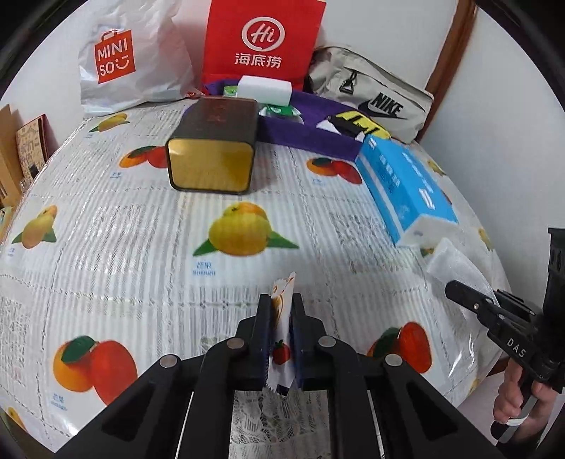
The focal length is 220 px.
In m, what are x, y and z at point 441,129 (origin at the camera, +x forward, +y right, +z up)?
(0.523, 0.577, 0.410)

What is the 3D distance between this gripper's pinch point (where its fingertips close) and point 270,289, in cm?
3.1

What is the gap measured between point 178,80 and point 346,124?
33.7 cm

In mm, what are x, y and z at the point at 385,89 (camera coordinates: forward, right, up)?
(368, 250, 368)

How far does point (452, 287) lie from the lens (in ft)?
0.50

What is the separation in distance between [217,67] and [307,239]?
41.9cm

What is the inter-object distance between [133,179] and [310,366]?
0.803 ft

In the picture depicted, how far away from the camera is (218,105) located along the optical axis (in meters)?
0.20

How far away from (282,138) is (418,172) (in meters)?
0.19

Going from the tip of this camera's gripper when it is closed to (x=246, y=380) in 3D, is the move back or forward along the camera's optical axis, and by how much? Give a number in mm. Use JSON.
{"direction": "back", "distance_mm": 71}

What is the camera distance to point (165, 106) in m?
0.32

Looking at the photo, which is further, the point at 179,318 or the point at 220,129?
the point at 220,129

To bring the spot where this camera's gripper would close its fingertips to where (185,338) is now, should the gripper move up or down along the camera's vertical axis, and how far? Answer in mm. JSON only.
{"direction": "down", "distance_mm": 27}

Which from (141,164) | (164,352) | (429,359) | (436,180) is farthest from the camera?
(436,180)

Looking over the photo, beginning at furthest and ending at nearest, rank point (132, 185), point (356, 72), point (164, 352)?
1. point (356, 72)
2. point (132, 185)
3. point (164, 352)

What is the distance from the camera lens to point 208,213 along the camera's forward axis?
0.627ft

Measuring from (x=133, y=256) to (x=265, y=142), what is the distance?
0.741 feet

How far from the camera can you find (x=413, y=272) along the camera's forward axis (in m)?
0.20

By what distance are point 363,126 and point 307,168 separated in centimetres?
19.3

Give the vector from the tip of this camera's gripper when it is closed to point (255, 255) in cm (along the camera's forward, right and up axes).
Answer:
(4.5, -1.9, 2.7)

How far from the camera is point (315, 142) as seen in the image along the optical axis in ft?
0.93

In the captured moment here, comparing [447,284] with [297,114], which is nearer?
[447,284]

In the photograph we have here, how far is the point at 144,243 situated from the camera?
15.7 cm

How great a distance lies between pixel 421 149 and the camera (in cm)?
50.7

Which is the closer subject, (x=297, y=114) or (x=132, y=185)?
(x=132, y=185)

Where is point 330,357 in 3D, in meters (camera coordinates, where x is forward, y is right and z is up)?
(0.066, 0.018, -0.038)

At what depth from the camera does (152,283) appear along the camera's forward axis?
14.0 cm
